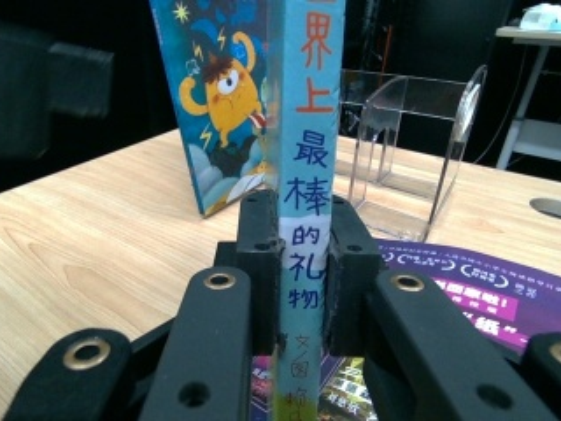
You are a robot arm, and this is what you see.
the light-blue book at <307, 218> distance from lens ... 7 cm
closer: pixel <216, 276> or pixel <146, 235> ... Pixel <216, 276>
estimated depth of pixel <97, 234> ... 37 cm
